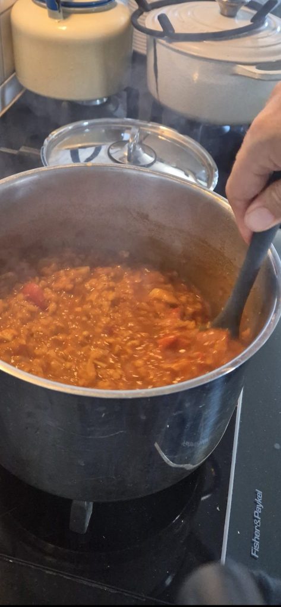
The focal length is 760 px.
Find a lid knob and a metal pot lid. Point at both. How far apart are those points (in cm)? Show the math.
Lid knob: pixel (132, 151), depth ~ 104.4 cm
Metal pot lid: pixel (130, 149), depth ~ 104.0 cm
Offset in the image plane ~ 0.3 cm
Depth offset = 104.4 - 104.0 = 0.4 cm
Distance = sqrt(offset in the image plane**2 + depth offset**2) = sqrt(0.3**2 + 0.4**2) = 0.5 cm
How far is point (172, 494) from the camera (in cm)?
78.6
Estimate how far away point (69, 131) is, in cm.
108.6
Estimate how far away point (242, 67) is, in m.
0.977
